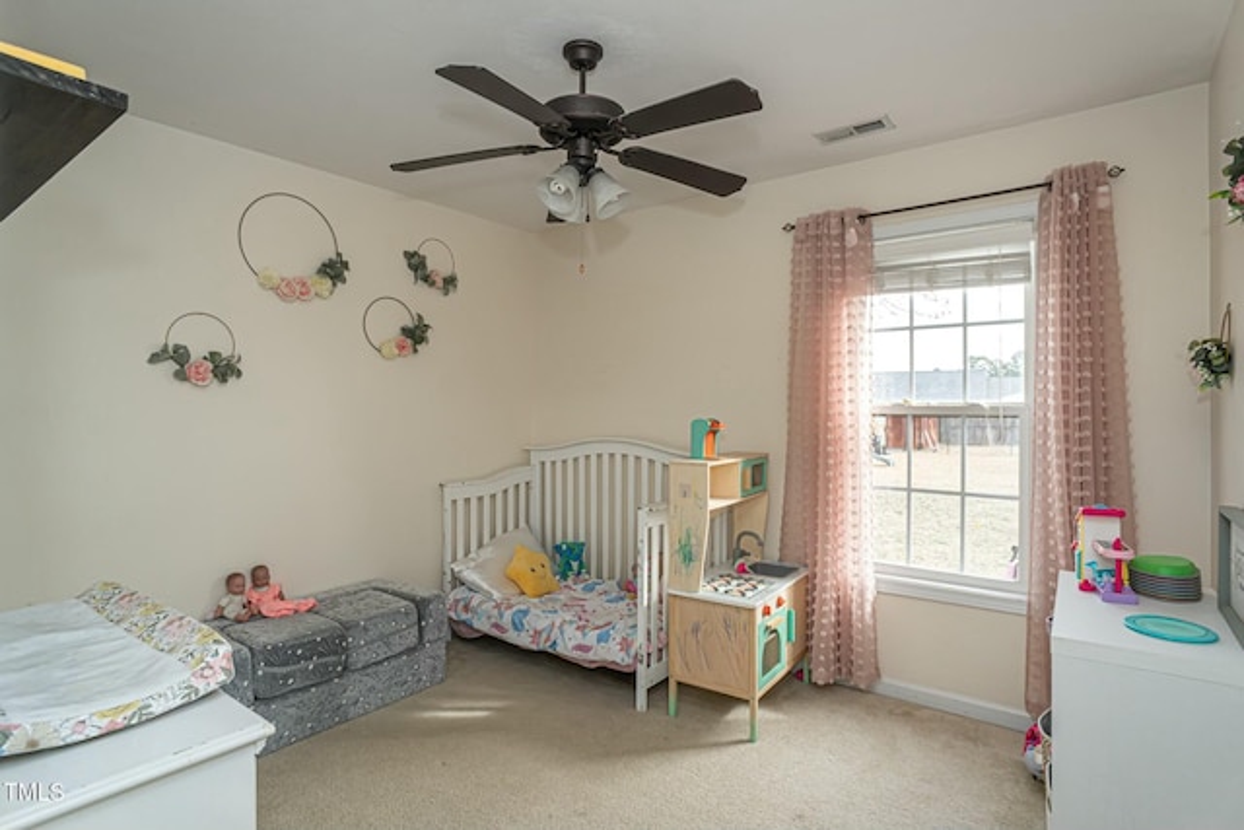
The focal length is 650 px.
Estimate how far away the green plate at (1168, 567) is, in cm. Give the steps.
Opposite edges: (1129, 565), (1199, 568)
Actual span ≈ 19.9 cm
Span in the image = √((1199 − 1129)² + (568 − 565)²) = 70 px
Distance from the camera = focal length × actual span ÷ span in the image = 650 × 19.9 ÷ 70 = 184.8 cm
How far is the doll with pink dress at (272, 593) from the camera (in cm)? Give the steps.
Opposite edges: (252, 567), (313, 609)
Actual span ≈ 31.8 cm
Span in the image = √((313 − 252)² + (609 − 567)²) = 74 px
Distance from the camera = focal length × actual span ÷ span in the image = 650 × 31.8 ÷ 74 = 279.3 cm
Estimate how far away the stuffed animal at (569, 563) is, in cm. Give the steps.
Opposite edges: (566, 540), (566, 581)
Actual span ≈ 24.3 cm
Span in the image = 581 − 540 = 41 px
Distance from the camera = focal length × actual span ÷ span in the image = 650 × 24.3 ÷ 41 = 385.2 cm
